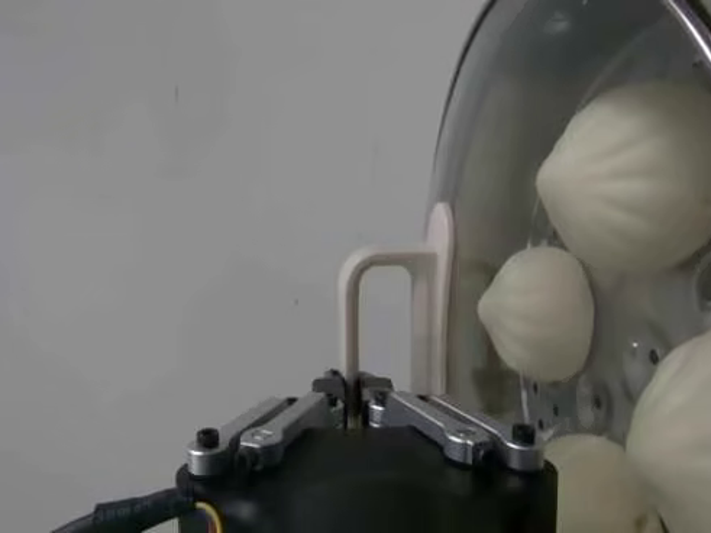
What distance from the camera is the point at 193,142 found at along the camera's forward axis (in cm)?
49.2

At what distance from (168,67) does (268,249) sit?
213 millimetres

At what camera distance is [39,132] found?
47.6 cm

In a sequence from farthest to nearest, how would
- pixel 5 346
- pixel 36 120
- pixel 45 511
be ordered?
pixel 45 511 > pixel 5 346 > pixel 36 120

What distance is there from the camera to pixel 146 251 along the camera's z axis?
50.9 cm

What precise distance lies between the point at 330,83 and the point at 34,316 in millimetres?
417

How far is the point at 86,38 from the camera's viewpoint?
463mm

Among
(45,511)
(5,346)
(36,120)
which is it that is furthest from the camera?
(45,511)

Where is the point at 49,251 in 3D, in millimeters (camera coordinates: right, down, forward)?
(-336, -17, 499)

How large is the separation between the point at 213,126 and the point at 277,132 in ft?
0.219

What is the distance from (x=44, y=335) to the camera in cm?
51.5

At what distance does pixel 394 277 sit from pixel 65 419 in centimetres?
42.1

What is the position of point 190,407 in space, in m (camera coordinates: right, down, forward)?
(-0.196, 0.167, 0.548)

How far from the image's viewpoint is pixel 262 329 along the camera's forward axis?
537 mm

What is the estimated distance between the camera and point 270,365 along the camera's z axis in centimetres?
54.6

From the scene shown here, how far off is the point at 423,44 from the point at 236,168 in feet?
0.760

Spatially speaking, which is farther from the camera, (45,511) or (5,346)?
(45,511)

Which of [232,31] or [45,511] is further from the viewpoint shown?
[45,511]

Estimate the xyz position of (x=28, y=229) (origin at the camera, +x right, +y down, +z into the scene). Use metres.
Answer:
(-0.356, -0.040, 0.493)

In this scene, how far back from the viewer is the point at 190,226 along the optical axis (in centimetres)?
50.8

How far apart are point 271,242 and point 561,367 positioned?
338mm

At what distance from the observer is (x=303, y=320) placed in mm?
539
